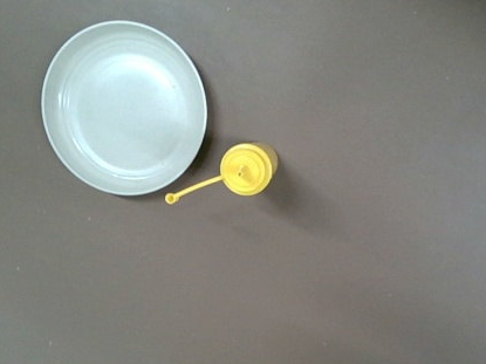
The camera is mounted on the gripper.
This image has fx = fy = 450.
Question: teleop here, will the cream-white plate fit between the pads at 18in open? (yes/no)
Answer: Yes

